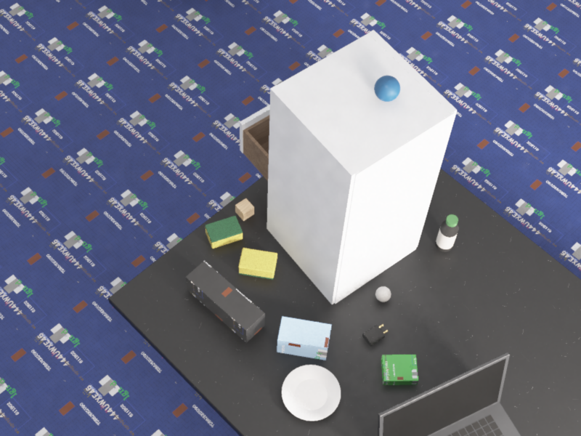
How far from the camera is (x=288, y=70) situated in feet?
12.479

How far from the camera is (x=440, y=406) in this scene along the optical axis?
2243 millimetres

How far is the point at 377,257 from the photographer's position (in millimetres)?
2465

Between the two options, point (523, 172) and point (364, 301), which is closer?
point (364, 301)

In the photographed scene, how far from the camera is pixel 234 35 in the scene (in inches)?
153.09

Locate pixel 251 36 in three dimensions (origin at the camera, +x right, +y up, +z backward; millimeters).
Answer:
(-155, 725, -3887)

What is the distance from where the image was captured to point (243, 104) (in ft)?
12.166

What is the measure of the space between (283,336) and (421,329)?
0.368 metres

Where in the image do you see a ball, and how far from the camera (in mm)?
[387,88], 2069 mm

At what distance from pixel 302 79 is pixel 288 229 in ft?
1.603

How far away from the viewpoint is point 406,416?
2.194 meters

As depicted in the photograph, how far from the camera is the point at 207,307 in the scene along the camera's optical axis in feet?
8.198

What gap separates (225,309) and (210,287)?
0.235 feet

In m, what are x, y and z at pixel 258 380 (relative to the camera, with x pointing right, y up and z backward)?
(-0.080, -0.401, -2.401)

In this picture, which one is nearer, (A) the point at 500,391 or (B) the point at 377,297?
(A) the point at 500,391

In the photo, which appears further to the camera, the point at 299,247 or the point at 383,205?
the point at 299,247

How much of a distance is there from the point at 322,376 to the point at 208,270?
0.392 meters

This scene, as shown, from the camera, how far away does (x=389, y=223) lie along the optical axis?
2.343 metres
